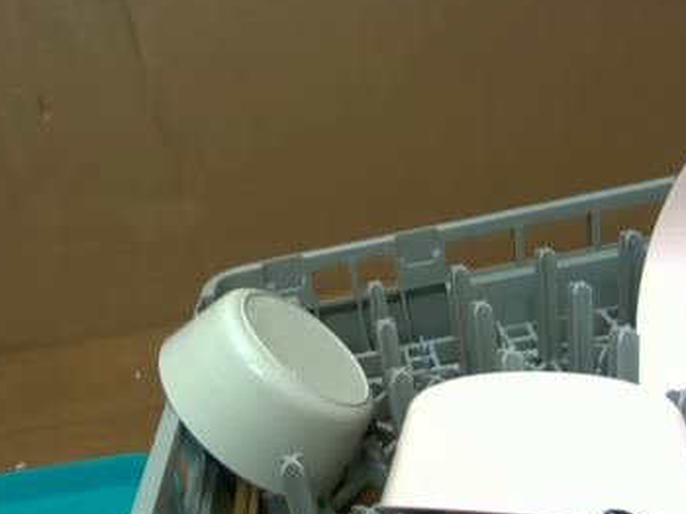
Width across the small white bowl @ [263, 379], please. Report lengths in centimetres. Round it.
10
What's the z-distance of the small white bowl @ [263, 379] from the camera in centimetres? Round it.
29
